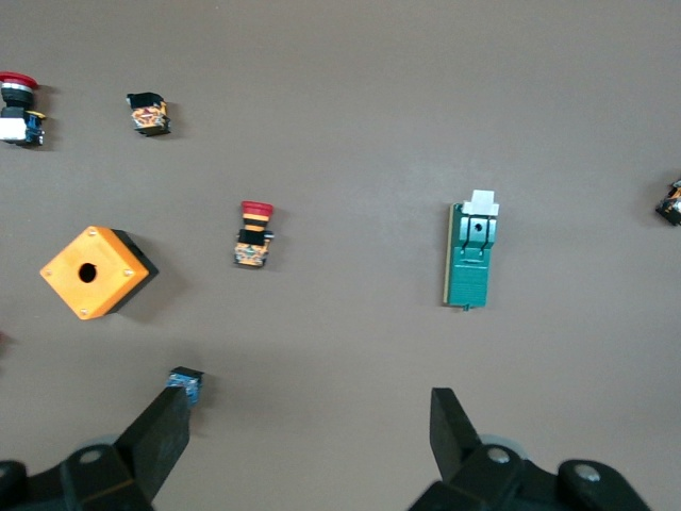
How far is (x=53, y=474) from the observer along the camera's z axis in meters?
0.105

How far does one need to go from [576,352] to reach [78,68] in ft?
2.320

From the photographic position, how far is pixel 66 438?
1.663 ft

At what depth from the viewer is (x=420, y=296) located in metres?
0.506

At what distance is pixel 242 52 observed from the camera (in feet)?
1.653

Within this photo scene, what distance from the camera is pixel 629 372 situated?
1.660 ft

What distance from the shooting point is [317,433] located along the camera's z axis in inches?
19.97

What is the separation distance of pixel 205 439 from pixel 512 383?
38.5 centimetres

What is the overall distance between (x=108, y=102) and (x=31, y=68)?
0.102 meters

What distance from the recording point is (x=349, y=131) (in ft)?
1.657

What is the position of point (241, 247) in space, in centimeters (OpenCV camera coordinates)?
(-11.9, -1.4, 47.8)

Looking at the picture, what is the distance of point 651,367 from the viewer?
50.6cm

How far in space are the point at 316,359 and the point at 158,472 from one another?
0.387 metres

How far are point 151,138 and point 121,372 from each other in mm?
290

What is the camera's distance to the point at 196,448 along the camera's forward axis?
50.7 cm

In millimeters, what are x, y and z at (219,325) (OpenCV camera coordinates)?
(-152, 80, 506)

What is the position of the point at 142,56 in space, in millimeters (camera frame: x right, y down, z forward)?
(-248, -250, 503)

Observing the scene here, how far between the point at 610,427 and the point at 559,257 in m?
0.221
